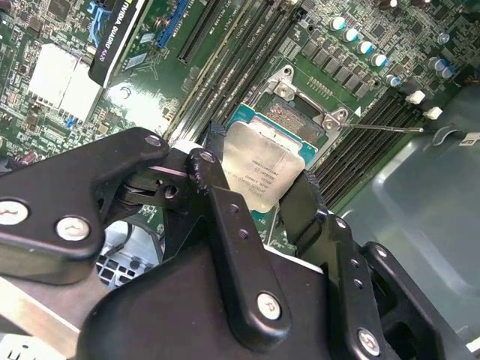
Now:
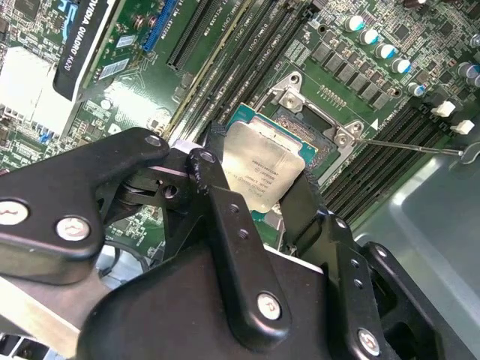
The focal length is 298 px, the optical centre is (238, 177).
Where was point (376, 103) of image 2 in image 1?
[358, 93]
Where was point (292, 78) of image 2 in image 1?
[285, 71]
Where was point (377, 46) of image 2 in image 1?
[358, 42]
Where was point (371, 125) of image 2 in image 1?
[355, 112]
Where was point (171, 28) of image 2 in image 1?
[181, 28]
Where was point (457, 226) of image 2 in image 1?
[427, 198]
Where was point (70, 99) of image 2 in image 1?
[101, 85]
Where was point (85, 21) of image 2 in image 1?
[118, 21]
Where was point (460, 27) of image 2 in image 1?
[428, 27]
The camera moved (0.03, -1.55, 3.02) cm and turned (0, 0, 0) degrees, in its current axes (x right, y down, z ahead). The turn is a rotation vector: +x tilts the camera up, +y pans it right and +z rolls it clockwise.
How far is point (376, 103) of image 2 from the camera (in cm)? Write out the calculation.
Same point in image 1: (358, 93)
Lens distortion: small
Corrected for the turn = (358, 93) rotated by (0, 0, 0) degrees = (358, 93)
Shift in x = 358 − 376 = -18 px
Pixels from centre = 358 − 238 = 120 px
Depth = (focal length × move right − pixels from centre × move ahead) / shift = (298 × 0.03 − 120 × 3.02) / (-18) = (8.94 − 362.4) / (-18) = -353.46 / (-18) = 19.6 cm
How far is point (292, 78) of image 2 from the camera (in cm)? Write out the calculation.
Same point in image 1: (285, 71)
Lens distortion: small
Corrected for the turn = (285, 71) rotated by (0, 0, 0) degrees = (285, 71)
Shift in x = 285 − 292 = -7 px, too small to triangulate
Estimated depth ≈ 19.2 cm
